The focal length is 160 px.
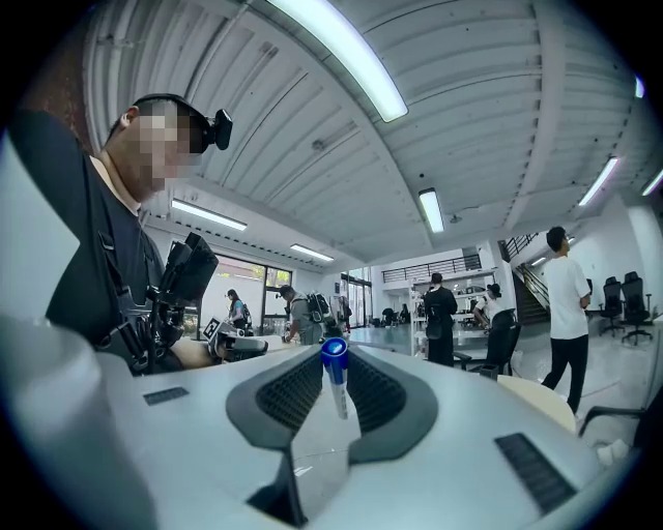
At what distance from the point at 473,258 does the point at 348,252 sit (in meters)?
7.819

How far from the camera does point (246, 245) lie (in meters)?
3.812

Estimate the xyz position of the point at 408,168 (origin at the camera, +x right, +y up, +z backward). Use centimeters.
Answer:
(91.3, 121.7, -162.6)

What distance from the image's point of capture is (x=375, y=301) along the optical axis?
6.103 meters

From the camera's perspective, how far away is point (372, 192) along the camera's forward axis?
6.856ft

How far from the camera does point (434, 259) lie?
21.901 feet

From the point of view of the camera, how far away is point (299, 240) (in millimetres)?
3638

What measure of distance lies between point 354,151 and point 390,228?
1881mm

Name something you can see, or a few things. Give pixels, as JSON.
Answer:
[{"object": "marker", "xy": [335, 376]}]

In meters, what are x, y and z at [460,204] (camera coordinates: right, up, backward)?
(2.125, 1.060, -2.111)

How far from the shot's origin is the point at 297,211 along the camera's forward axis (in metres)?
2.563

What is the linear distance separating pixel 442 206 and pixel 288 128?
252.9cm

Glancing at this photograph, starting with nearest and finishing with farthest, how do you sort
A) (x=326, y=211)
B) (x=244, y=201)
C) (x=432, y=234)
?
(x=244, y=201) < (x=326, y=211) < (x=432, y=234)

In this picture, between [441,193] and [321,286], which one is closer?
[441,193]

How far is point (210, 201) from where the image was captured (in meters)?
2.076

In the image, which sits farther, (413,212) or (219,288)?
(219,288)

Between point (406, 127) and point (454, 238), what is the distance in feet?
10.352

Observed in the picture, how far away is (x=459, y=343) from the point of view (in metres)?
3.028
